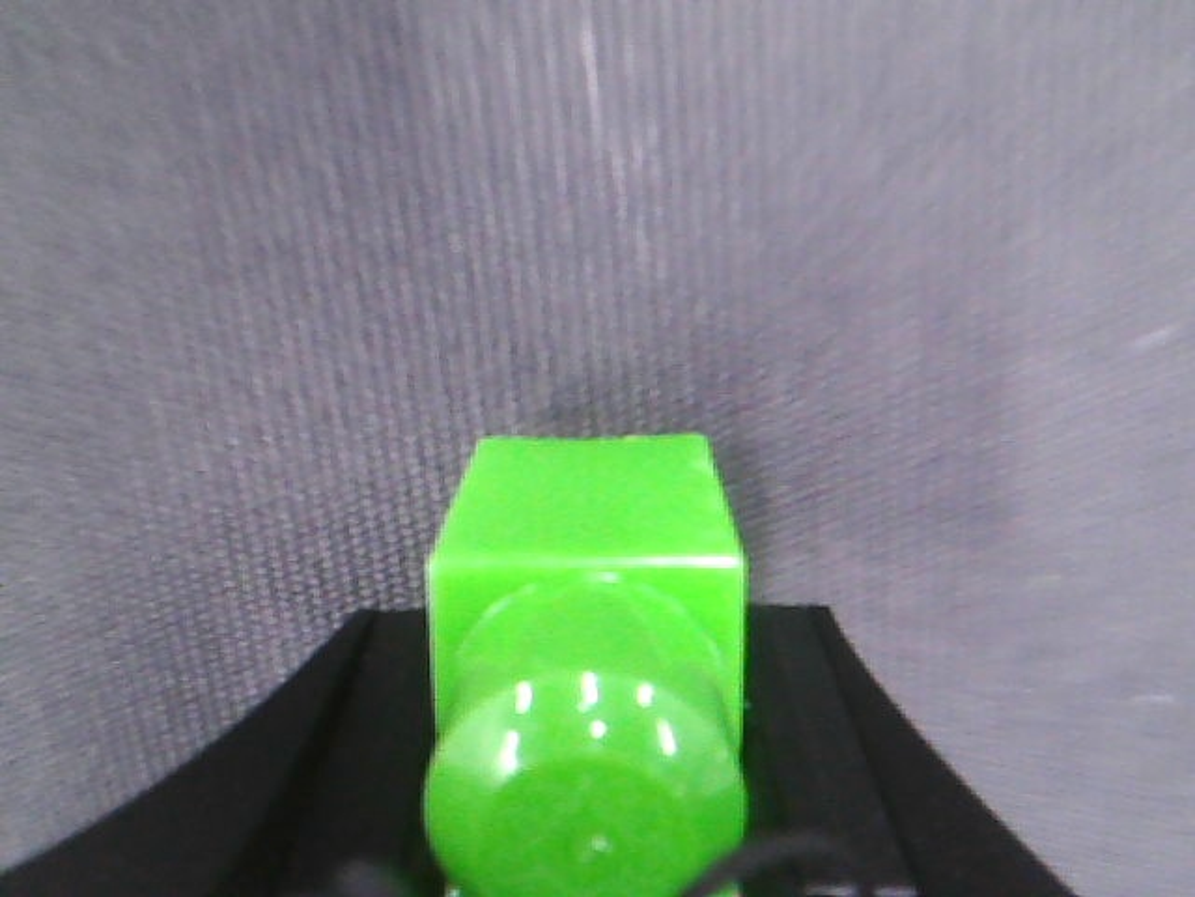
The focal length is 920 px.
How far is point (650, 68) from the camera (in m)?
0.128
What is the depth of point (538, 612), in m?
0.084
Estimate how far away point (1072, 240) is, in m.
0.127
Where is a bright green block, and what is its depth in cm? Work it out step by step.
Pixel: (587, 570)
Edges: (434, 666), (742, 666)
Apparent size = 742 − 434 = 308 px
True size ≈ 2.9 cm
Depth = focal length × true size / apparent size = 920 × 2.9 / 308 = 8.7 cm
